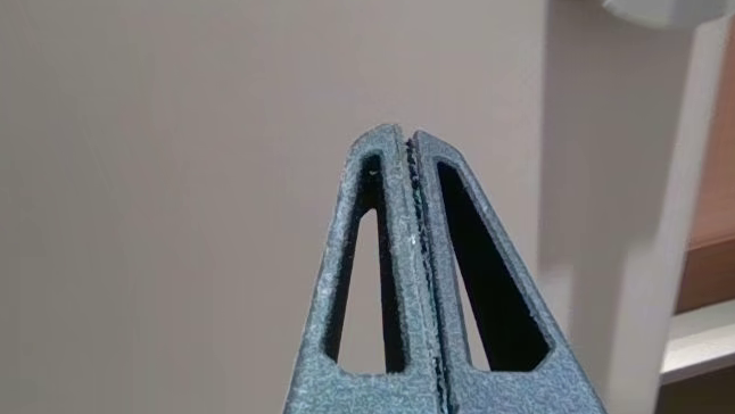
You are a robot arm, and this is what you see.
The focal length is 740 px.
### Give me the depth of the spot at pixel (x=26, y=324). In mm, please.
344 millimeters.

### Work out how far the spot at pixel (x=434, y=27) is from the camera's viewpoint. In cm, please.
32.0 centimeters.

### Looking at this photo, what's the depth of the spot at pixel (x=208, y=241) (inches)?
13.7 inches.

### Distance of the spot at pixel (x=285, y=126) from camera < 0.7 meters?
Yes.

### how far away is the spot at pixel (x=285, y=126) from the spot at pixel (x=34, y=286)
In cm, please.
13.6 centimeters.

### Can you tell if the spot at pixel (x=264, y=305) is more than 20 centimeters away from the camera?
Yes.

